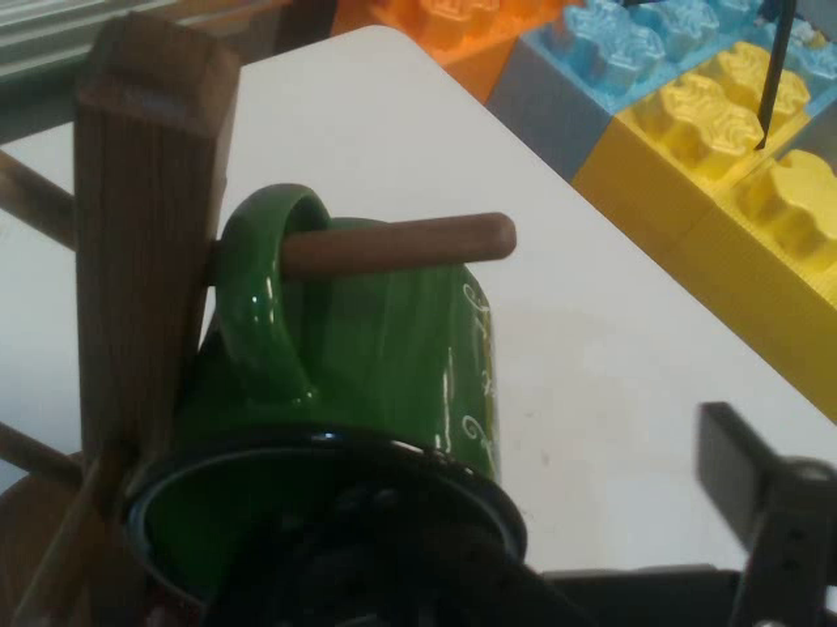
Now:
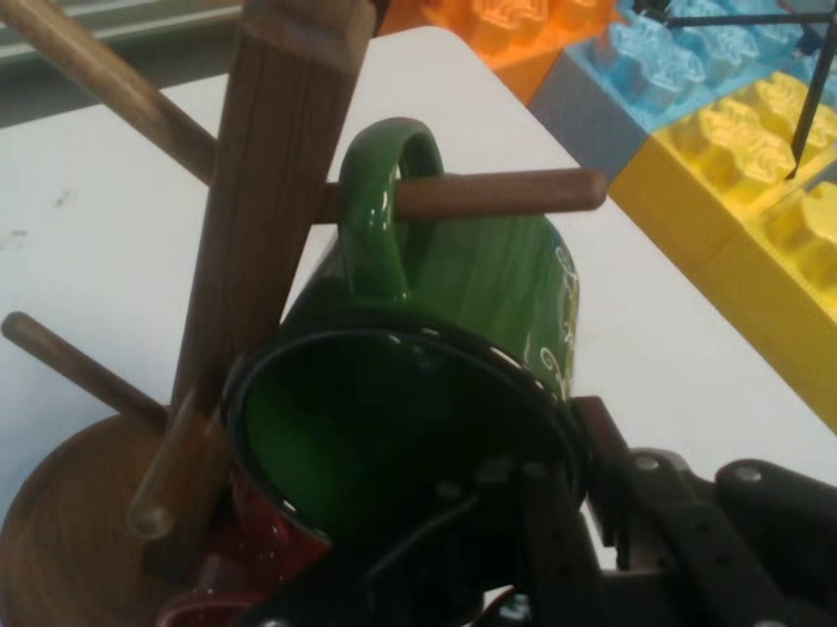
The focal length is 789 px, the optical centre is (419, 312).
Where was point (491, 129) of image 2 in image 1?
[444, 128]
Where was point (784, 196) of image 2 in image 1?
[754, 167]
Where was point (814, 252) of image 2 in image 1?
[788, 222]
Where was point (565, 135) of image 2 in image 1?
[529, 123]
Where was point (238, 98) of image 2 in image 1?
moved
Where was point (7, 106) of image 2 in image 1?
out of view
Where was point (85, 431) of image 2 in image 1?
[30, 483]
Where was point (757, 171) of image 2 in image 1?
[724, 144]
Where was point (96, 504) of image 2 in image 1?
[45, 559]
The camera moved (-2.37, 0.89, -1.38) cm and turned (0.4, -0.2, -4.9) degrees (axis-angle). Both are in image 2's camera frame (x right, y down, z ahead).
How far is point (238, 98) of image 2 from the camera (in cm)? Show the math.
Same point in image 1: it moved, so can't triangulate
Depth ≈ 14.6 cm
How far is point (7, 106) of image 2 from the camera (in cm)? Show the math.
Same point in image 1: out of view, so can't triangulate
Depth ≈ 66.3 cm
